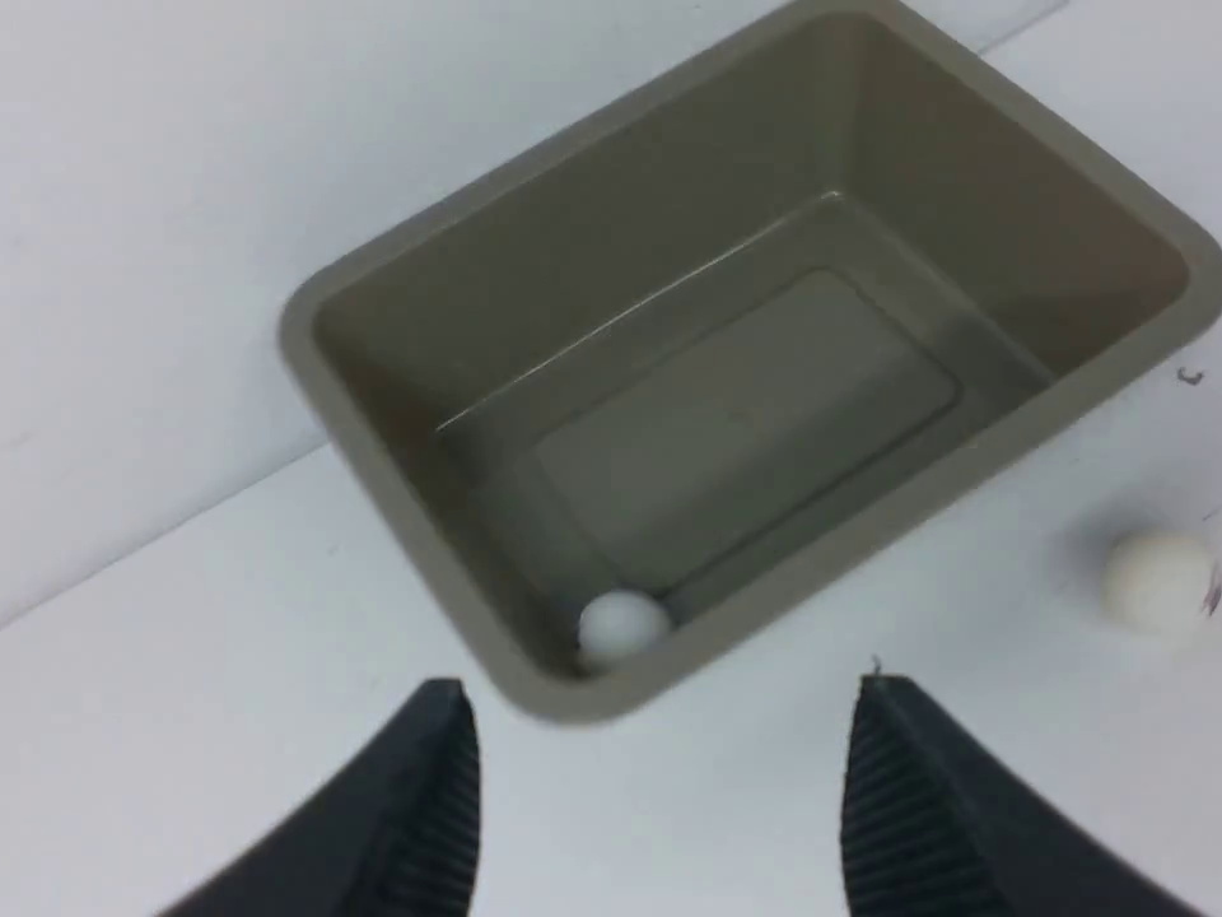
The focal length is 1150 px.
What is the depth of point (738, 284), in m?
0.530
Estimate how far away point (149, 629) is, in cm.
47.9
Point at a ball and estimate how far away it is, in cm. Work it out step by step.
Location: (1160, 583)
Edge pixels: (1162, 533), (1162, 632)
Size in the image = 632 - 533 = 99 px
Real size ≈ 3.7 cm
Distance from the camera = focal length * real size / size in the image = 1150 * 3.7 / 99 = 43.0 cm
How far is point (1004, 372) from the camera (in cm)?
49.6
